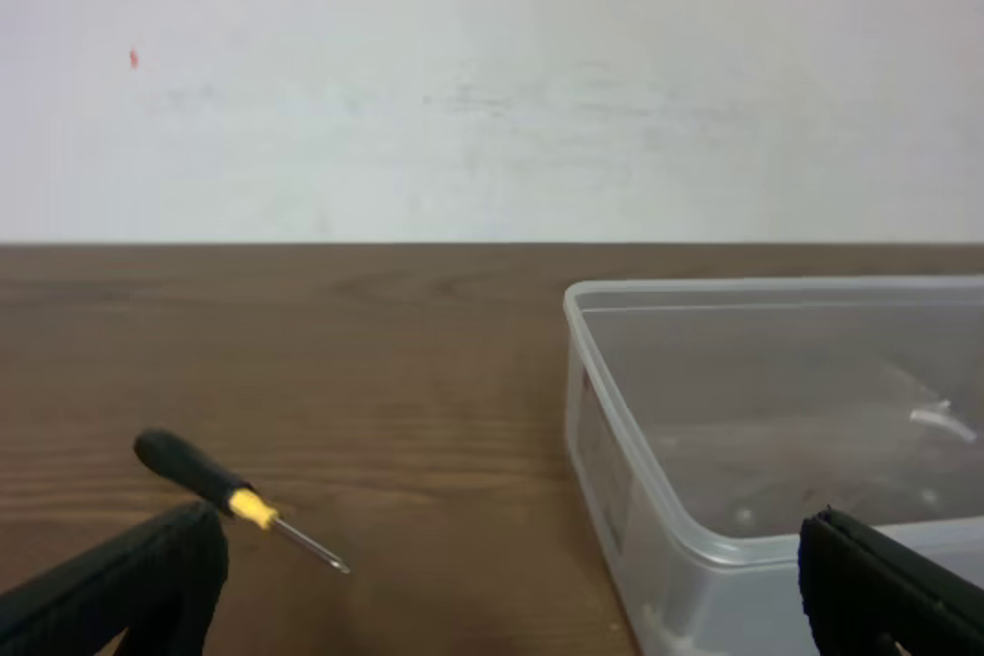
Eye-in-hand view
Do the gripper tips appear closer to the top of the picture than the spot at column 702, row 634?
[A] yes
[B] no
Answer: [A] yes
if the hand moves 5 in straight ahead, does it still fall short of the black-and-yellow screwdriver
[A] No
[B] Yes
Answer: [B] Yes
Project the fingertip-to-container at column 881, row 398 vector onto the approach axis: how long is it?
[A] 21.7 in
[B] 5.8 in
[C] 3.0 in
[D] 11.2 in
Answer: [D] 11.2 in
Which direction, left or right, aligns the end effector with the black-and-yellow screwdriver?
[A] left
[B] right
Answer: [A] left
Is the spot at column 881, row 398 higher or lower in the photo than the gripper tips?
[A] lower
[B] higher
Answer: [B] higher
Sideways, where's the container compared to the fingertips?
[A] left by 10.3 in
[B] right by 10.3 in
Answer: [B] right by 10.3 in
